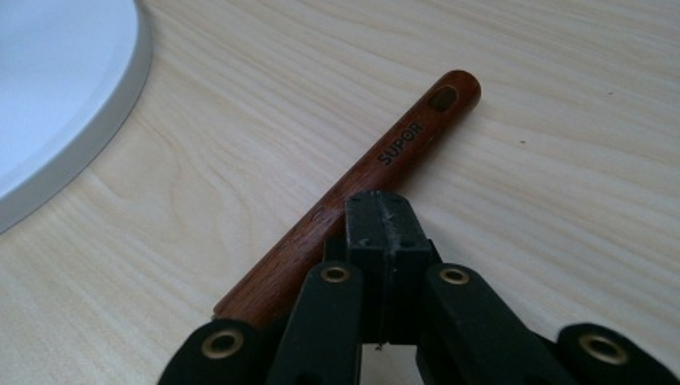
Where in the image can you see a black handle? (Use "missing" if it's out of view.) missing
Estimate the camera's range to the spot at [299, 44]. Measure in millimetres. 175 mm
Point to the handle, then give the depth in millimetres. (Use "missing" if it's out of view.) [361, 188], 99 mm
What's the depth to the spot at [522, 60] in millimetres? 160 mm
